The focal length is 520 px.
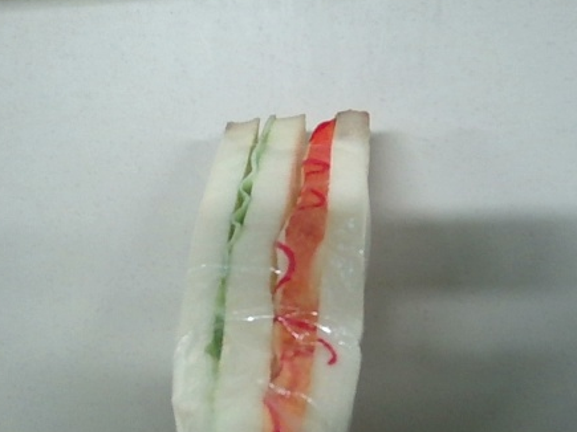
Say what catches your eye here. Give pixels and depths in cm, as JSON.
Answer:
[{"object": "wrapped wedge", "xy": [275, 335], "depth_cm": 12.9}]

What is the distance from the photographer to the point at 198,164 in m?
0.214

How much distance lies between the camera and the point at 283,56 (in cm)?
20.4

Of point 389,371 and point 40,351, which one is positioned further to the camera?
point 40,351

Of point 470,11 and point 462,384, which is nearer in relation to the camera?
point 470,11

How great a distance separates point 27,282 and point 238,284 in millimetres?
141

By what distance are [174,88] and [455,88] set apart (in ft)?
0.358

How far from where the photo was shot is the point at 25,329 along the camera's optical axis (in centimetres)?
23.7

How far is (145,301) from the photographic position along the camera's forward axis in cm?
22.7

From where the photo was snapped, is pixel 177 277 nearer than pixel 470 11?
No

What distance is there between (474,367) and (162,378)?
0.139 meters

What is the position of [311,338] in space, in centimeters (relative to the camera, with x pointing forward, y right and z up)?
(12.8, 0.6, -3.1)

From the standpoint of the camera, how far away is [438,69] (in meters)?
0.197

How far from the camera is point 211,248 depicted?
0.148 m

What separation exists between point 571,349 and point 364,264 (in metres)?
0.124

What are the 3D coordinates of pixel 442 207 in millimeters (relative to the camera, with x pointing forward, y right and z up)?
(204, 61, 3)

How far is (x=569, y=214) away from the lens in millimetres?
198

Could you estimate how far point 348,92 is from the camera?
202 mm
